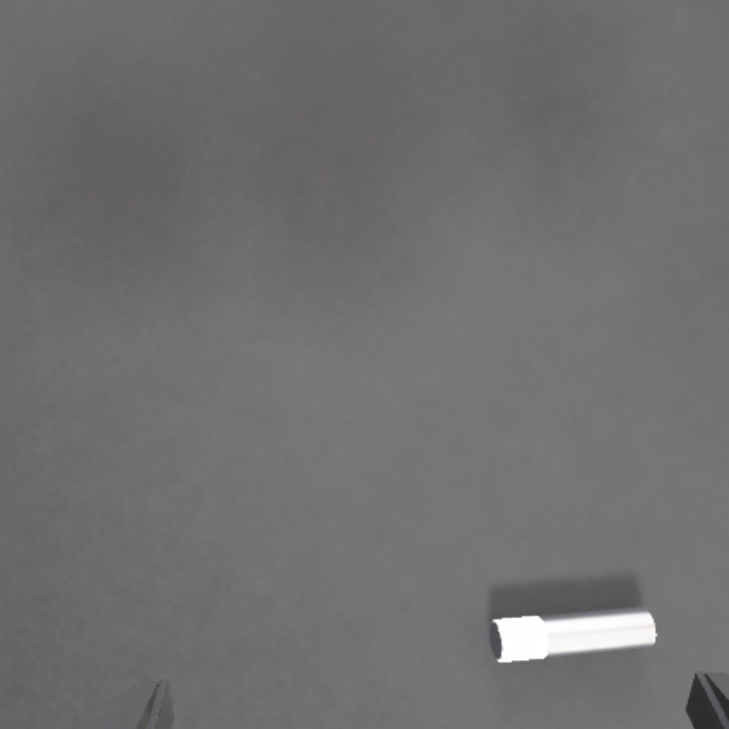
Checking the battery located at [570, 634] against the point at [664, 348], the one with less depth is the battery located at [570, 634].
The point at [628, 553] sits 21 cm from the camera.
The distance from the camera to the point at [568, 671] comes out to 20 cm.
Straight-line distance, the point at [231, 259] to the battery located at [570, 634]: 14 cm.
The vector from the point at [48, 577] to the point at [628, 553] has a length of 16 cm.
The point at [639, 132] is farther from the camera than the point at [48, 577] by 5 cm.
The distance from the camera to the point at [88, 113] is 20 cm.
